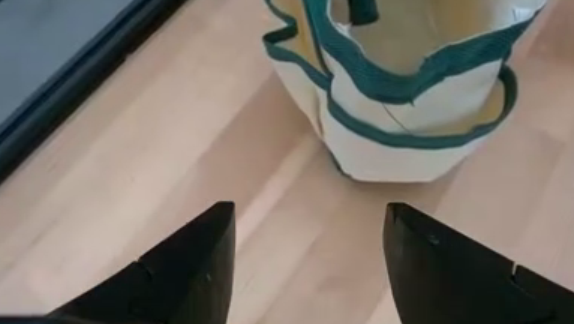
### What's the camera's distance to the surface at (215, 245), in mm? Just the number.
81

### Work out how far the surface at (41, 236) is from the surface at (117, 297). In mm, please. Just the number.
267

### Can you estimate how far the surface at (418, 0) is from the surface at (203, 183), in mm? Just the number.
210

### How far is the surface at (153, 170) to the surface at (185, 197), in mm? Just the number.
29

